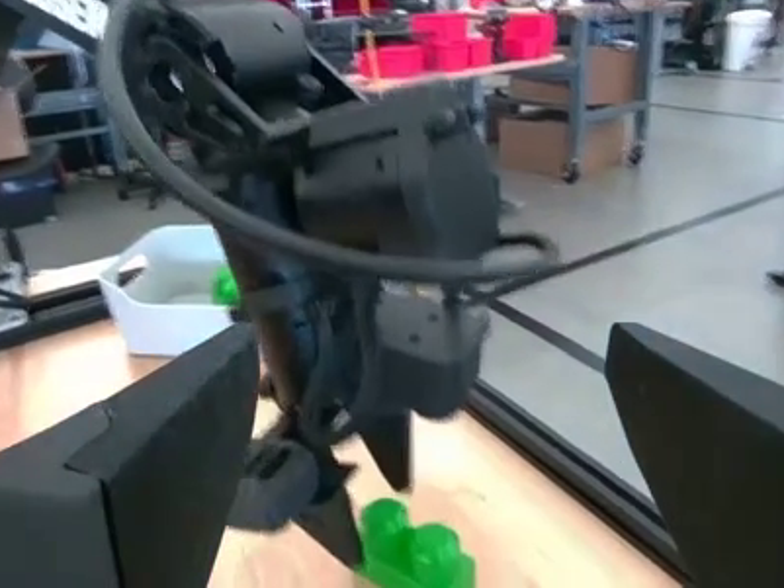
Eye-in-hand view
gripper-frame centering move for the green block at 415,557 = 11 millimetres right, 207 millimetres down
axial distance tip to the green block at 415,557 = 145 millimetres
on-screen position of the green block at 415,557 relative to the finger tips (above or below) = below
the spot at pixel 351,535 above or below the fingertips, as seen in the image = below
